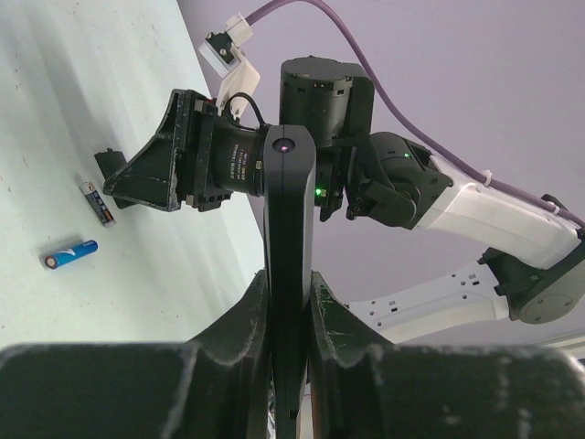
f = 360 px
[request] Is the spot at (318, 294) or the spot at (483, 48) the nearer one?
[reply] Going with the spot at (318, 294).
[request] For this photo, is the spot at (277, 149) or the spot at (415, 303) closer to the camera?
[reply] It looks like the spot at (277, 149) is nearer.
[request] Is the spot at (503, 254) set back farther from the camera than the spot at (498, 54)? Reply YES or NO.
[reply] NO.
